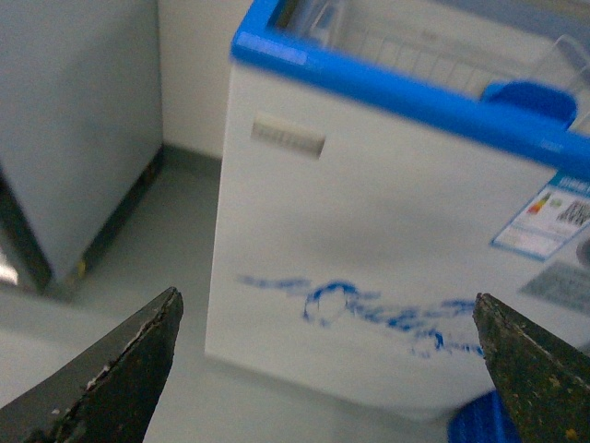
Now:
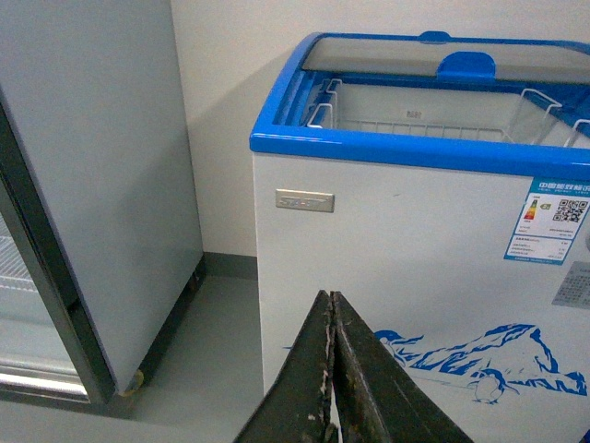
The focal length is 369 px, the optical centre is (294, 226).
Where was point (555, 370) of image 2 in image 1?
hidden
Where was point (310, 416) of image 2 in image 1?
on the gripper
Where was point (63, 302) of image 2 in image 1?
out of view
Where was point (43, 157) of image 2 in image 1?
out of view
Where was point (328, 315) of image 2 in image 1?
on the gripper
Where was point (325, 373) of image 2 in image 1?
on the gripper
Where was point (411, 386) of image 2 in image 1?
on the gripper
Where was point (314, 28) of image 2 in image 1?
out of view
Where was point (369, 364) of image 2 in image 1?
on the gripper
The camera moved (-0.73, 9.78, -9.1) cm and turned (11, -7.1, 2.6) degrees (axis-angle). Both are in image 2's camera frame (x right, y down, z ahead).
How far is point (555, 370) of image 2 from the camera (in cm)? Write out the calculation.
Match in image 1: hidden, so can't triangulate
Depth ≈ 50.2 cm
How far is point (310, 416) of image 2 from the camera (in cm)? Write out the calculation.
Match in image 1: it moves with the camera, so can't triangulate
Depth ≈ 6.0 cm
